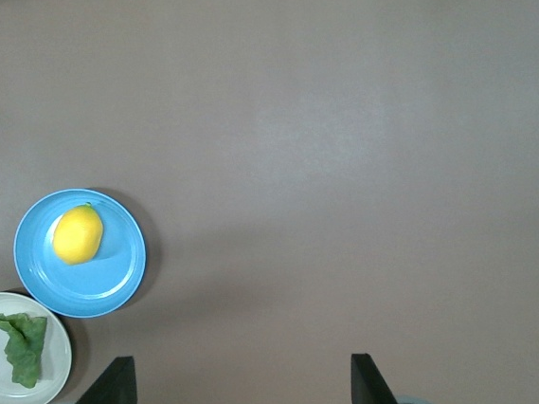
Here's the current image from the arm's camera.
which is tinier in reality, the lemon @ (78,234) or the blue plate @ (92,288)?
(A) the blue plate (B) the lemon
(B)
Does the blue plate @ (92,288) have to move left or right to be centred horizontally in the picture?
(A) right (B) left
(A)
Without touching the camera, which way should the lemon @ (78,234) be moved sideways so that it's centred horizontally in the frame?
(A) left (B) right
(B)
